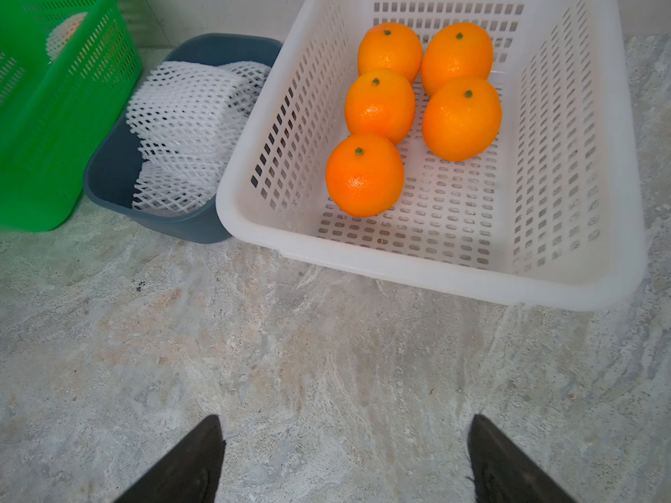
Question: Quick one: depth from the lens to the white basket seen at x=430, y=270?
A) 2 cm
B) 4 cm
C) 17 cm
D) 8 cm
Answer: C

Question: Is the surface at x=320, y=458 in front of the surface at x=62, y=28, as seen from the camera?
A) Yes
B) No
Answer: A

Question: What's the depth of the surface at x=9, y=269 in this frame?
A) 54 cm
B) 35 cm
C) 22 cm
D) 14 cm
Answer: B

